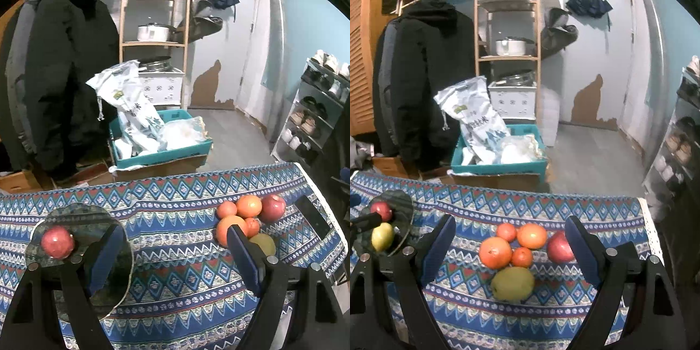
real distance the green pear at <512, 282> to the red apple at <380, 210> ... 16 in
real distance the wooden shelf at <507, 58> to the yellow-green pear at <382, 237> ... 32 in
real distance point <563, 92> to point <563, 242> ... 58 in
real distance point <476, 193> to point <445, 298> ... 11 in
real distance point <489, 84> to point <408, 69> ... 20 in
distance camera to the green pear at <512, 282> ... 9 in
